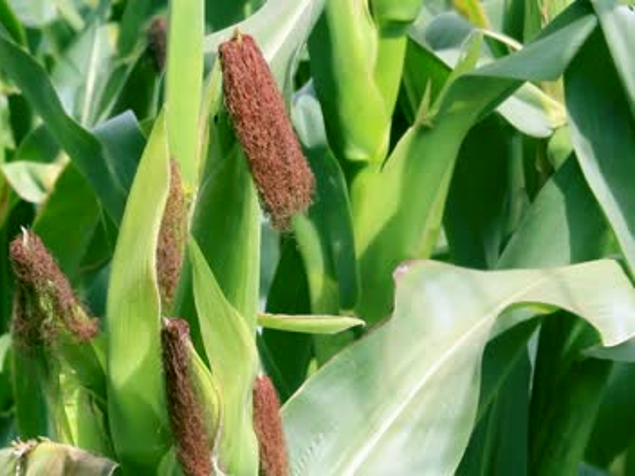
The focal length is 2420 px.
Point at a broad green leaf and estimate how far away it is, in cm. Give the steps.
Position in the image: (139, 316)
Edge pixels: (132, 467), (161, 114)
Span in pixels = √((161 − 132)² + (467 − 114)²) = 354 px
Real span ≈ 24.1 cm
Distance from the camera = focal length × real span ÷ span in pixels = 2420 × 24.1 ÷ 354 = 164.8 cm
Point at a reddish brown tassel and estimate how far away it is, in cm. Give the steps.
Position in the image: (266, 130)
Edge pixels: (233, 38), (289, 224)
Span in pixels = √((289 − 233)² + (224 − 38)²) = 194 px
Real span ≈ 13.0 cm
Distance from the camera = focal length × real span ÷ span in pixels = 2420 × 13.0 ÷ 194 = 162.2 cm
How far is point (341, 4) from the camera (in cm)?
194.6
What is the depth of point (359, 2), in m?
1.951
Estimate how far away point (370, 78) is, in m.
1.959
